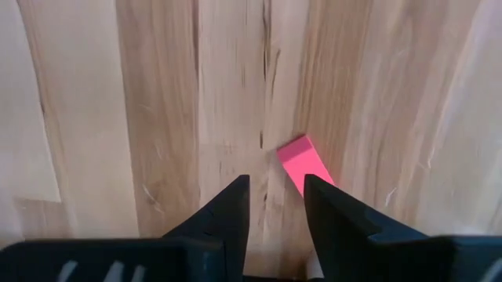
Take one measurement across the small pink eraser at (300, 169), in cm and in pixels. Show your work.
Real size ~ 2.1 cm
Opposite edges: (289, 176), (320, 159)
Apparent size = sqrt((320 - 289)**2 + (176 - 159)**2) = 35 px
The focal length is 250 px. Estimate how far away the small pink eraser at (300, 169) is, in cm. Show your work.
Depth = focal length * real size / apparent size = 250 * 2.1 / 35 = 15.0 cm
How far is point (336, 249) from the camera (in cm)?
7.4
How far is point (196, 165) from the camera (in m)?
0.160
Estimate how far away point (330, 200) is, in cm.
7.9
